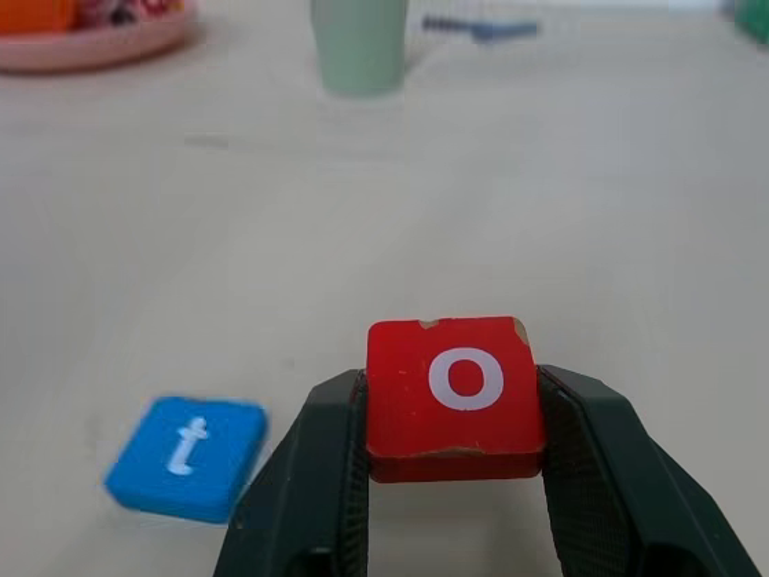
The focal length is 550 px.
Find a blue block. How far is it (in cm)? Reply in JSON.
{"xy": [186, 462], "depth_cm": 12.8}
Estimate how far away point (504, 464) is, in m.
0.087
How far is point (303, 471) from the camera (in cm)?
6.7
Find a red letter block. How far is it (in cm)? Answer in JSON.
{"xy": [454, 413], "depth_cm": 8.9}
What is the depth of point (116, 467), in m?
0.128
